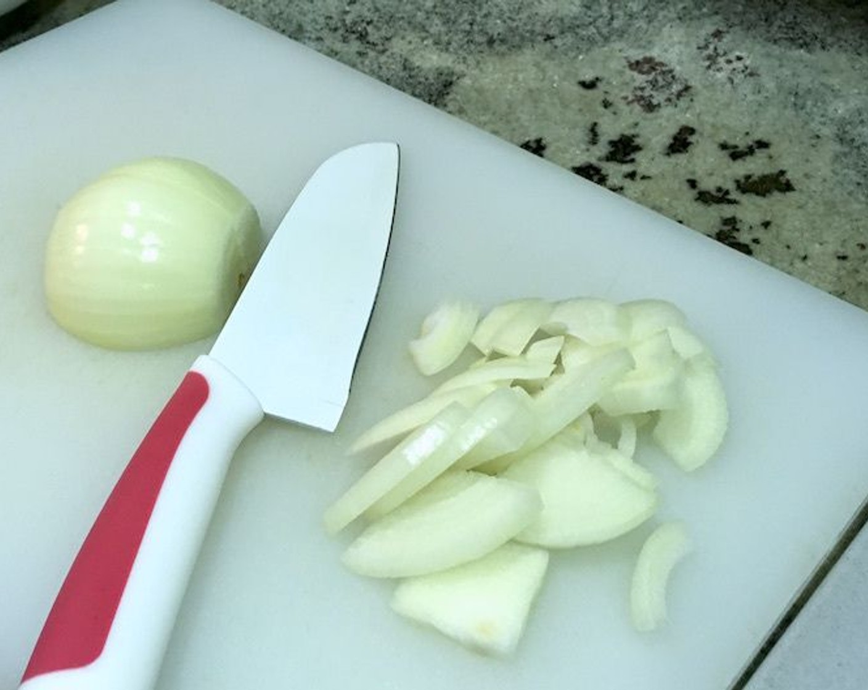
**How about the sliced onion at (150, 255), does it exceed 50 millimeters across? (Y/N)**
Y

**At what distance from the camera does the onion slice at (444, 527) appear? Give it in mm.**
approx. 495 millimeters

**Roughly how long would you say the red stripe on handle at (113, 543) is? Give it in mm.**
approx. 96 millimeters

**How wide does the hand have to open to take the onion slice at (444, 527)? Give it in mm.**
approx. 24 millimeters

**What is the distance between the camera and the red stripe on handle at (113, 543)? Give it in mm.**
approx. 480 millimeters

**If you measured straight from the onion slice at (444, 527) to the red stripe on handle at (113, 543) with a ruler, what would you get? Give it in mm.**
approx. 91 millimeters

